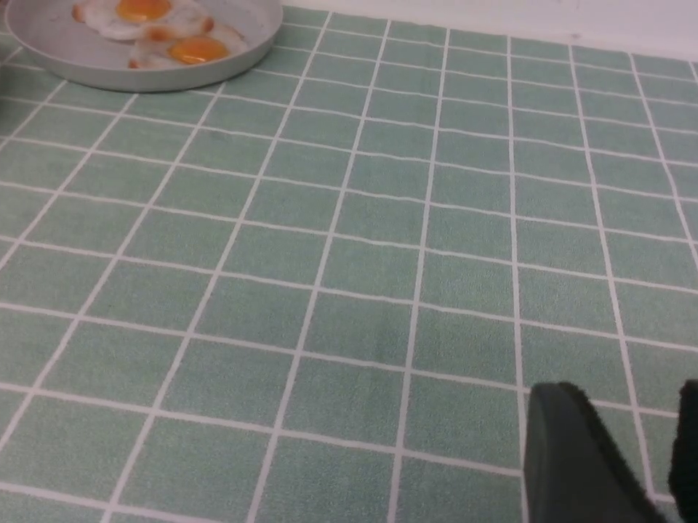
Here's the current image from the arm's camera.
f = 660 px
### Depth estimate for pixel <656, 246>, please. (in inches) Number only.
14.0

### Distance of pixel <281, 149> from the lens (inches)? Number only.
15.7

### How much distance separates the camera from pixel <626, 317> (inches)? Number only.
12.4

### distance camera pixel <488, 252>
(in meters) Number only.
0.343

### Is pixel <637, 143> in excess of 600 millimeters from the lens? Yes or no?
No

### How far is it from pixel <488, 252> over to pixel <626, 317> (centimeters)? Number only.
7.4

